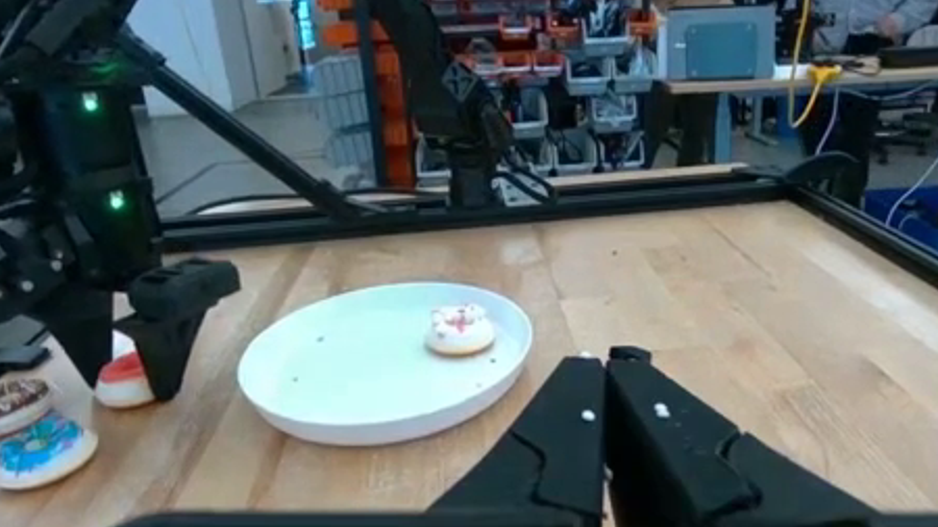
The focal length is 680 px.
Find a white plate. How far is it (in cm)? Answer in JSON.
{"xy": [349, 382], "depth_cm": 45.3}
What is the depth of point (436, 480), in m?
0.36
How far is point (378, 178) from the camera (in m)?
2.59
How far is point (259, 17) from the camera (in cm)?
471.7
